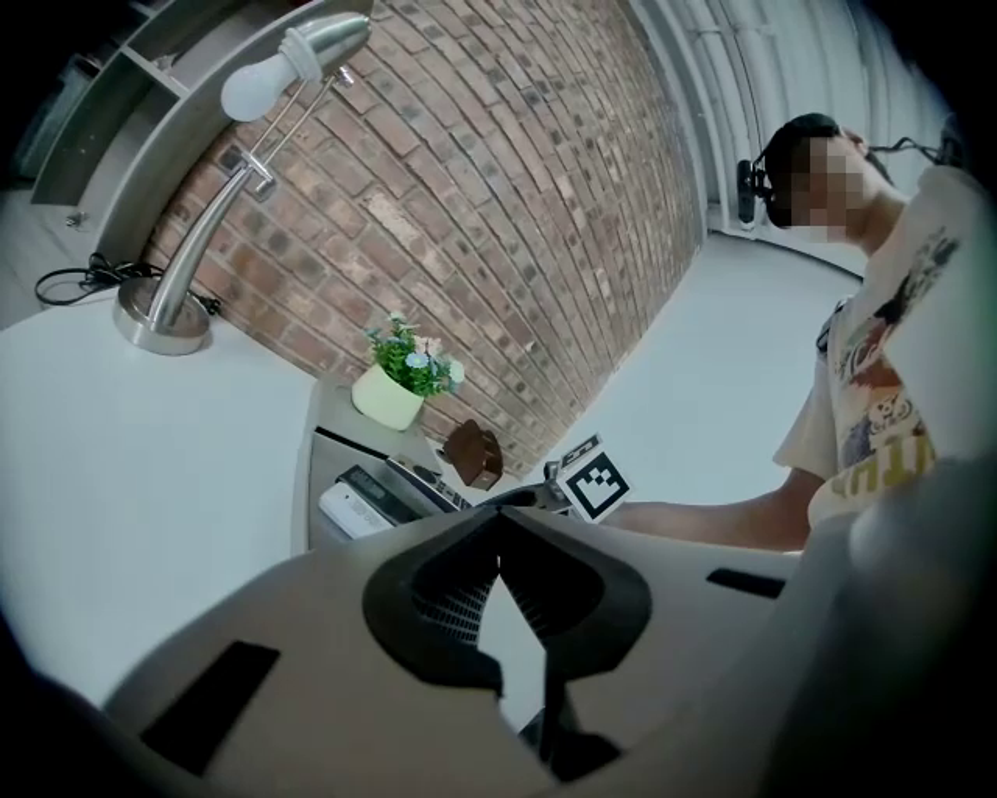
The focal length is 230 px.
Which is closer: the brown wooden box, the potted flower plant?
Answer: the potted flower plant
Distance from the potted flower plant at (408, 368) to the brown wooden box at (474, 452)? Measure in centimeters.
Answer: 30.9 centimetres
